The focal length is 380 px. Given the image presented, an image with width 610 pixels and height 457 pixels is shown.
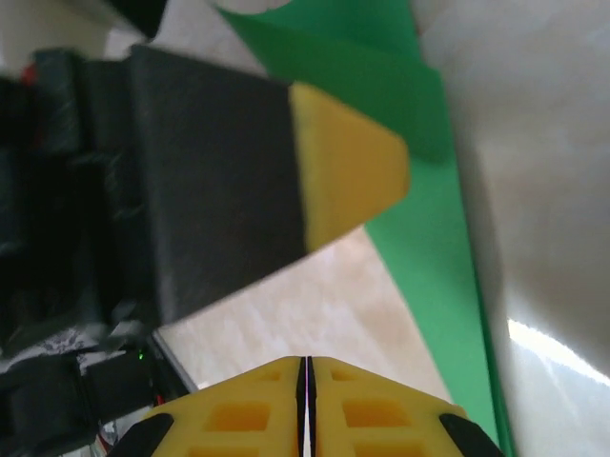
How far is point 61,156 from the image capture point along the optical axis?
0.082m

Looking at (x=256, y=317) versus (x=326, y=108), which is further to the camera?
(x=256, y=317)

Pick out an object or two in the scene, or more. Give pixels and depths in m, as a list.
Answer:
- paper (430, 219): 0.120 m

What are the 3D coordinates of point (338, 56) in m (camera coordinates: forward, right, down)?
(0.137, 0.012, -0.065)

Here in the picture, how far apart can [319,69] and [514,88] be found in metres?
0.074

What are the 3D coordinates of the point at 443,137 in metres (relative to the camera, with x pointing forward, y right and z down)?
(0.110, 0.041, -0.028)

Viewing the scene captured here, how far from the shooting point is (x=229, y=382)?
76mm

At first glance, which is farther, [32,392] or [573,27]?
[32,392]

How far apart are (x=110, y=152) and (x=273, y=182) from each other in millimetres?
37

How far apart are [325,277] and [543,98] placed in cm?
10.4

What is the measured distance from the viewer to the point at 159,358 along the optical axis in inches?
15.35

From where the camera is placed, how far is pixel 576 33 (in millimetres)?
83

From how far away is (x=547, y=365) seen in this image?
0.099 metres

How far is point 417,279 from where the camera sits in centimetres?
12.7

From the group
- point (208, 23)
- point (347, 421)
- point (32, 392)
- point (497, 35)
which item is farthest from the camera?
point (32, 392)

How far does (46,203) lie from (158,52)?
0.038m

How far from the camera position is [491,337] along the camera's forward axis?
111 millimetres

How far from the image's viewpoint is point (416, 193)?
4.77 inches
